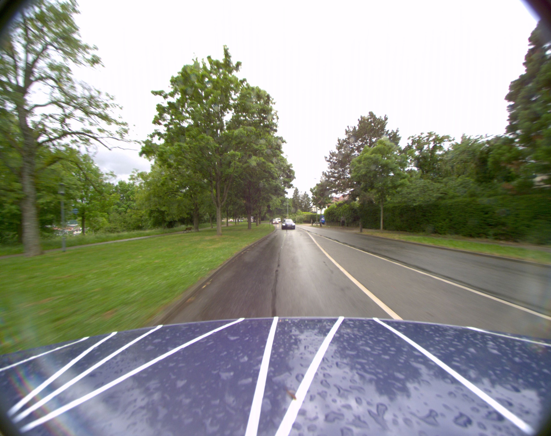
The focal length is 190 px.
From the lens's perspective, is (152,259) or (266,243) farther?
(266,243)

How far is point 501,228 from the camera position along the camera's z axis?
9270 mm

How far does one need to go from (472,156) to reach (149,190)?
27479 millimetres

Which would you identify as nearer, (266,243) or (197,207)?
(266,243)

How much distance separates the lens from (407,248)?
961 cm

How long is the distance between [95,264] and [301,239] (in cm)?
1138

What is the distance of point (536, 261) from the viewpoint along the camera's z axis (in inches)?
229

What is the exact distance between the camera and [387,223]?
17632mm

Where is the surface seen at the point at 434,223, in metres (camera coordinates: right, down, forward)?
(10.45, 0.19, 12.80)

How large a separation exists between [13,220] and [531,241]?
97.5 ft

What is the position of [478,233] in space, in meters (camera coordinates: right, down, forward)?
(10.61, 0.72, 10.17)

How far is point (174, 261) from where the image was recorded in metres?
7.09

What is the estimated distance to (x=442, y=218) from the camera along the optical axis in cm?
1224

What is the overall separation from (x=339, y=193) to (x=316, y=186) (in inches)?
366

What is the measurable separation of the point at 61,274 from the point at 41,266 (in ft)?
7.74

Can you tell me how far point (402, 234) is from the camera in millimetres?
15038

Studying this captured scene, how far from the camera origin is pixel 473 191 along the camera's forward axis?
1074 cm

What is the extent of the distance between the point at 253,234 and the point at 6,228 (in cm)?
1710

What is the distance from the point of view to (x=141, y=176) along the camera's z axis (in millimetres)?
19543

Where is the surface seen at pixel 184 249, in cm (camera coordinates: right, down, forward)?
(-469, 149, 989)

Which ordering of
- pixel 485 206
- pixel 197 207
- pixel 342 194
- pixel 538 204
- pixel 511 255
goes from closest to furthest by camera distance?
pixel 511 255 → pixel 538 204 → pixel 485 206 → pixel 342 194 → pixel 197 207

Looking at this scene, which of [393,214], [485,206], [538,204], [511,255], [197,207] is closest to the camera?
[511,255]

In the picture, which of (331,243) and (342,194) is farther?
(342,194)
